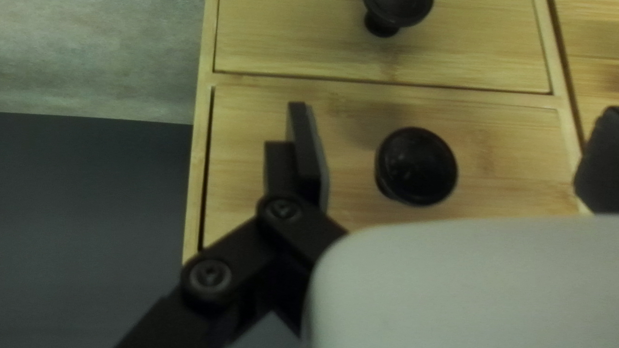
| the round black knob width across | 2.9cm. |
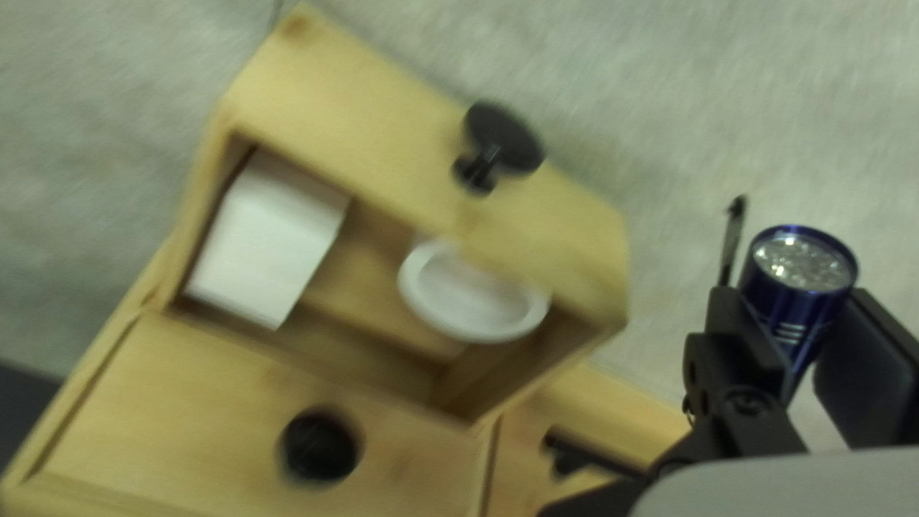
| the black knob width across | 2.8cm. |
